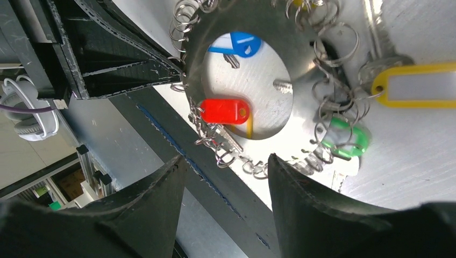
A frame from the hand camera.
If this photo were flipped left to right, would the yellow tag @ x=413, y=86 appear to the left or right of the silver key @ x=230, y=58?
Left
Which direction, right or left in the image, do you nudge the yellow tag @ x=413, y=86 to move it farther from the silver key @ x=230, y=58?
Right
